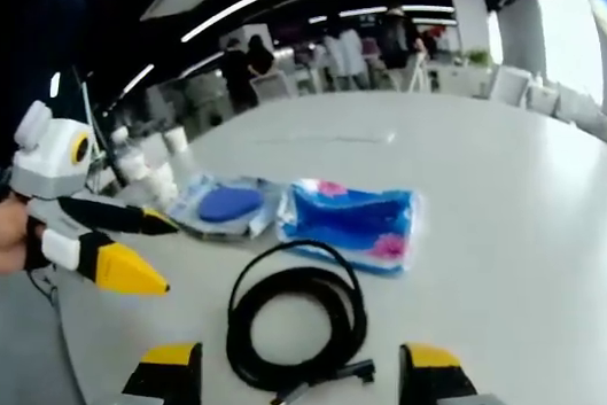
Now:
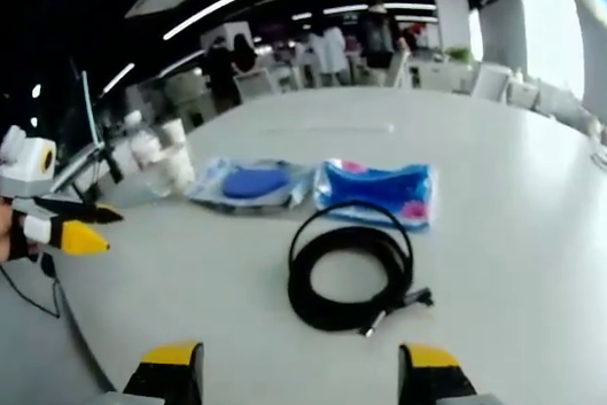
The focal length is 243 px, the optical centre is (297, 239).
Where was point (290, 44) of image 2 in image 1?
[310, 46]
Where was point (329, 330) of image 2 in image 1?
[256, 386]
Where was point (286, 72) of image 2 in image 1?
[304, 75]
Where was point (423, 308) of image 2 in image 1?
[367, 378]
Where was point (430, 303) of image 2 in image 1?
[371, 380]
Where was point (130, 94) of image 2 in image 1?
[150, 95]
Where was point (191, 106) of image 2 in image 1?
[211, 107]
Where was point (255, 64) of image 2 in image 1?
[272, 67]
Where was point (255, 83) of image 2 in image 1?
[271, 85]
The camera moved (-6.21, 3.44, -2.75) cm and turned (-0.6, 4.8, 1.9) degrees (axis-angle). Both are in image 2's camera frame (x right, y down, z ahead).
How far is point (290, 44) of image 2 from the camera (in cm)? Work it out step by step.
Same point in image 1: (310, 46)
Lens distortion: too large to triangulate
Depth by eye ≈ 263.5 cm
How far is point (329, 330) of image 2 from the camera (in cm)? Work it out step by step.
Same point in image 1: (256, 386)
Lens distortion: too large to triangulate
Depth by eye ≈ 17.2 cm
